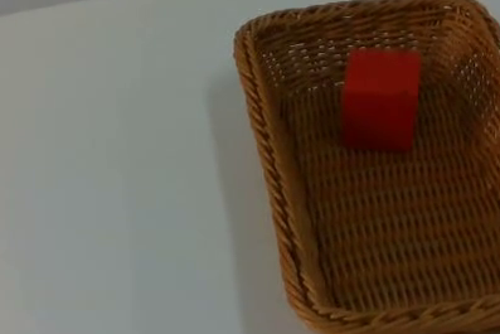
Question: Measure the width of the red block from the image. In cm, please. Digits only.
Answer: 4.9

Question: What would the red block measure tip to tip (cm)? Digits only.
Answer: 6.9

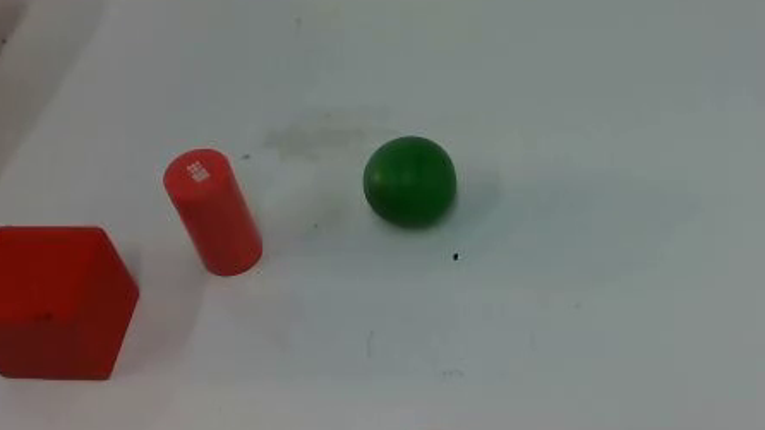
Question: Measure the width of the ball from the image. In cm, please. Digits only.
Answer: 4.3

